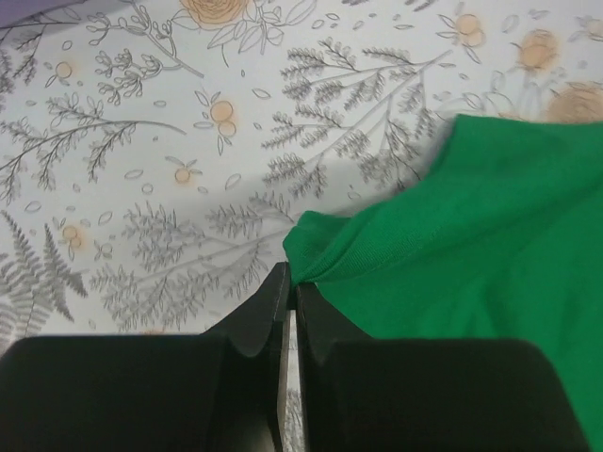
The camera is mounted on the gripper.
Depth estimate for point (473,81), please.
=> 19.6 cm
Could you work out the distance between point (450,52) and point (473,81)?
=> 2.0 cm
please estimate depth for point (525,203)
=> 18.2 cm
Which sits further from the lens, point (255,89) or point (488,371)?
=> point (255,89)
